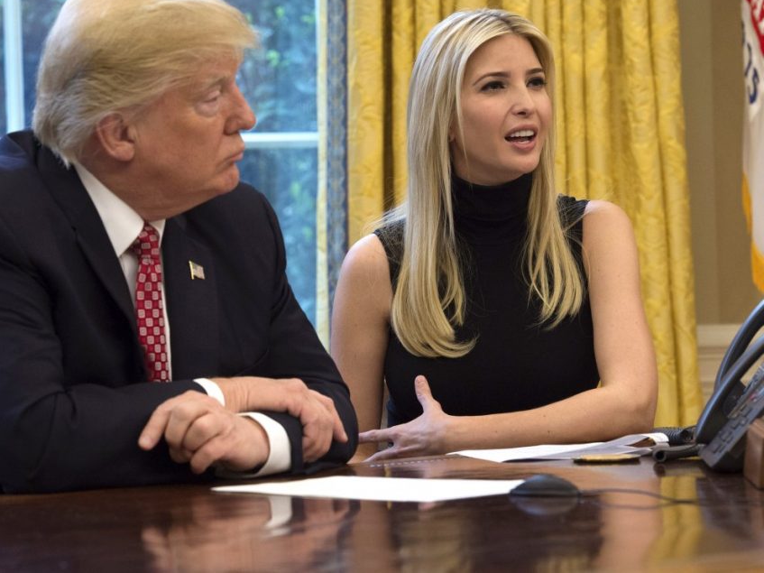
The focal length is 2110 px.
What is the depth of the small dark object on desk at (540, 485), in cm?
161.2
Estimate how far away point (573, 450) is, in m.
1.926
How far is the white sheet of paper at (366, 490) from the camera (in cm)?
168.2
